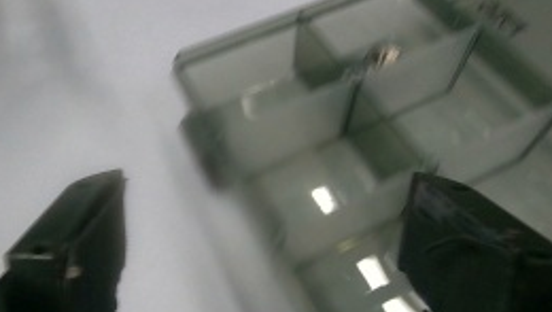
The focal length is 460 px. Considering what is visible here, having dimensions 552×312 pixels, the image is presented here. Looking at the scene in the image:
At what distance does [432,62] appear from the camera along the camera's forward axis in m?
0.219

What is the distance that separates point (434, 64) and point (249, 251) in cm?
11.9

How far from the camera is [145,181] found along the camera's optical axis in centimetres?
21.6

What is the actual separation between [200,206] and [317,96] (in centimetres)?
7.1

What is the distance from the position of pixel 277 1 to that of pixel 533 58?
14.2 centimetres

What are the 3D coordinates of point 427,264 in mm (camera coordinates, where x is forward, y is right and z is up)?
(93, 29, -21)

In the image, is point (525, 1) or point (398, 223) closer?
point (398, 223)

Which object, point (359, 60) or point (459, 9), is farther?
point (359, 60)

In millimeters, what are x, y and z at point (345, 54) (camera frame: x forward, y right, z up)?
(254, 36, 54)

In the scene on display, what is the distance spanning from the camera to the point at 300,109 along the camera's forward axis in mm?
197

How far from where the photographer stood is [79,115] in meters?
0.237

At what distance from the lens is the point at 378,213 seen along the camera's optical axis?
19.2 cm

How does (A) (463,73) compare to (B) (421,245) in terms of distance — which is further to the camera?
(A) (463,73)

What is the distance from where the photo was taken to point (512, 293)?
72mm

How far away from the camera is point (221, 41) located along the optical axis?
0.213 meters

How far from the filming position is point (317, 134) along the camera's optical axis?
0.219m

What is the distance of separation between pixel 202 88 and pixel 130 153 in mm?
49
